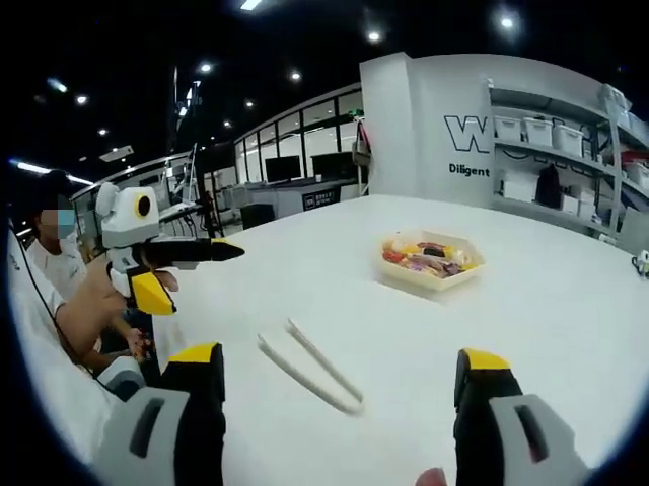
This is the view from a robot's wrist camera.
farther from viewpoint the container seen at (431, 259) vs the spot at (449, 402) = The container seen at (431, 259).
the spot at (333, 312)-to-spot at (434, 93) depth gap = 163 centimeters.
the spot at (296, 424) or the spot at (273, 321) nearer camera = The spot at (296, 424).
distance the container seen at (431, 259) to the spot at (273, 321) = 27 centimeters.
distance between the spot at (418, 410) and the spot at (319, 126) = 465 centimeters.
